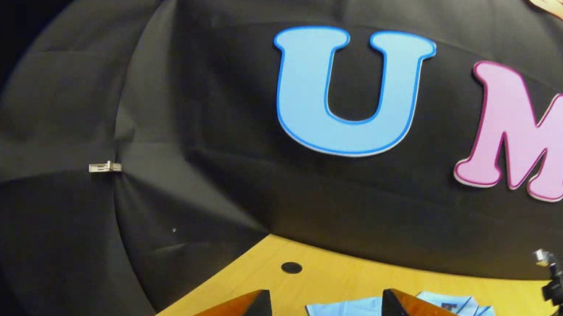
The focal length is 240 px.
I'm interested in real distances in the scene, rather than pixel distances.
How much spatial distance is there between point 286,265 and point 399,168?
0.39 metres

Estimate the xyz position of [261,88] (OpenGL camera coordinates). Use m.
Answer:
(-0.053, 0.184, -0.531)

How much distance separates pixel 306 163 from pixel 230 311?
441 mm

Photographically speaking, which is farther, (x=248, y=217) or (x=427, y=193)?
(x=248, y=217)

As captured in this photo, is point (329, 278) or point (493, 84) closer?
point (493, 84)

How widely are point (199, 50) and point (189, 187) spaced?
0.45 metres

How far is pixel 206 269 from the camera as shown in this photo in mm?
663

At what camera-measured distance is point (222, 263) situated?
26.68 inches

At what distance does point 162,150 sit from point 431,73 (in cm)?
70.6

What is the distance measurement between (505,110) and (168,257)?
3.263 feet

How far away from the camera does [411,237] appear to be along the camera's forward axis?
1.569 feet

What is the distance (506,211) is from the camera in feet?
1.11

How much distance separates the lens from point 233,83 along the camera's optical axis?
561mm

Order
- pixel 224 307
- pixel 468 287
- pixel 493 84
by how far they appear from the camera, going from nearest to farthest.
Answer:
1. pixel 224 307
2. pixel 493 84
3. pixel 468 287

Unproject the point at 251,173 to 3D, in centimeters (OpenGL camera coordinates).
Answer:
(-7.9, -4.4, -60.6)

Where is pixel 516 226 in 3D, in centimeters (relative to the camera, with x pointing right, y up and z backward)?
(55.5, -16.9, -32.8)

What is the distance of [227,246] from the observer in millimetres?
691

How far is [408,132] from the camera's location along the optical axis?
16.30 inches

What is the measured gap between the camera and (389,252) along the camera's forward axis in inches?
20.87

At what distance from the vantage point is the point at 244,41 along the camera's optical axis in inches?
20.68

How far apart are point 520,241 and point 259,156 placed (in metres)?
0.73

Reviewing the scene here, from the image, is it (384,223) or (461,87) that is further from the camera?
(384,223)

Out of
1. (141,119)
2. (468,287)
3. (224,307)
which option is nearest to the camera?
(224,307)
